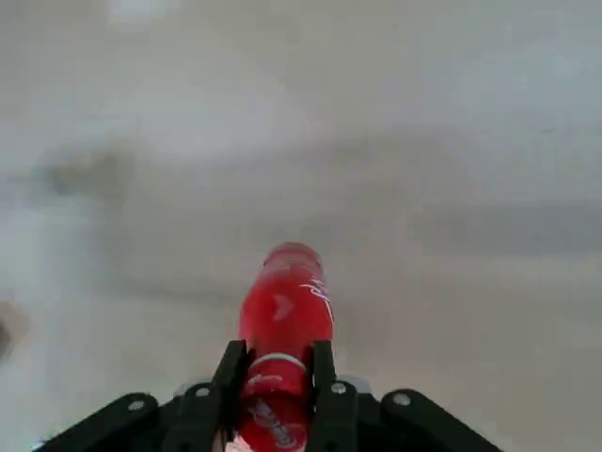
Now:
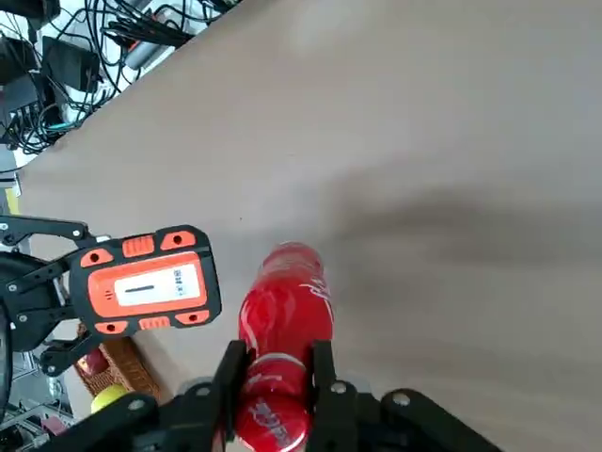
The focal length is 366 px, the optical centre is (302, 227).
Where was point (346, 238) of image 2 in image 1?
[156, 199]
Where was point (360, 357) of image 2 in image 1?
[168, 294]
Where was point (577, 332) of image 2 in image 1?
hidden
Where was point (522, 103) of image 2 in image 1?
[274, 113]
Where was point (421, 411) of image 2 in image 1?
on the gripper
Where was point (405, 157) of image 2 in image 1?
[198, 139]
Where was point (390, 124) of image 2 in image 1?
[188, 110]
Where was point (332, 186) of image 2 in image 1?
[144, 154]
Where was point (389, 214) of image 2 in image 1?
[187, 183]
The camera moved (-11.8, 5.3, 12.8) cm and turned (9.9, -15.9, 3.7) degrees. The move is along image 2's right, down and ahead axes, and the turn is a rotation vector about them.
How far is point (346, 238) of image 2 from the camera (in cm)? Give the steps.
Match in image 1: (156, 199)
Lens distortion: small
Corrected for the turn = (156, 199) rotated by (-9.9, 15.9, -3.7) degrees = (265, 268)
Disparity in x = 265 − 346 = -81 px
Pixels from centre = 265 − 302 = -37 px
Depth = (focal length × move right − pixels from centre × move ahead) ÷ disparity = (366 × (-11.8) − (-37) × 12.8) ÷ (-81) = (-4318.8 − (-473.6)) ÷ (-81) = -3845.2 ÷ (-81) = 47.5 cm
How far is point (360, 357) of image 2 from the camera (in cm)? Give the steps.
Match in image 1: (168, 294)
Lens distortion: small
Corrected for the turn = (168, 294) rotated by (-9.9, 15.9, -3.7) degrees = (278, 362)
Disparity in x = 278 − 360 = -82 px
Pixels from centre = 278 − 302 = -24 px
Depth = (focal length × move right − pixels from centre × move ahead) ÷ disparity = (366 × (-11.8) − (-24) × 12.8) ÷ (-82) = (-4318.8 − (-307.2)) ÷ (-82) = -4011.6 ÷ (-82) = 48.9 cm
